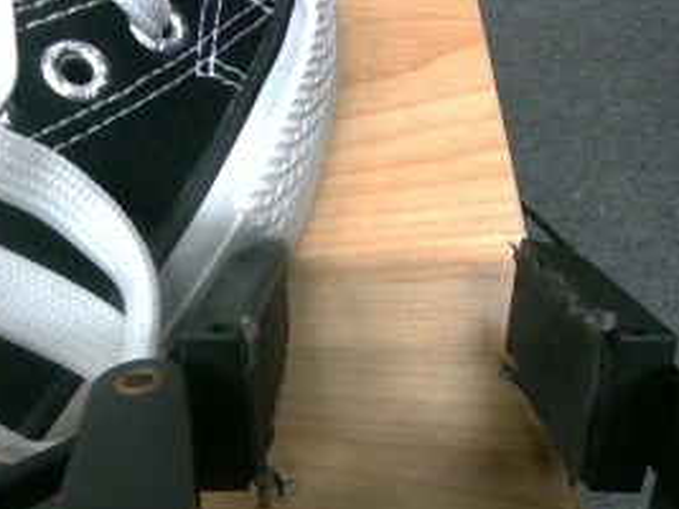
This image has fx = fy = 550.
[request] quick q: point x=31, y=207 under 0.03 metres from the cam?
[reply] No
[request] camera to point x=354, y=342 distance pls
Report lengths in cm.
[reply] 11.0 centimetres or so.
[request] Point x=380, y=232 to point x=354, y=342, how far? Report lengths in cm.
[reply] It's about 2.7 centimetres.
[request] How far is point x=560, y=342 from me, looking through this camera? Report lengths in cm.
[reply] That's 7.6 centimetres.
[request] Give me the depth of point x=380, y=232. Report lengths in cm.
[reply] It's roughly 12.3 centimetres from the lens.
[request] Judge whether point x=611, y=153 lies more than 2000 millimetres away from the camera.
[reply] No
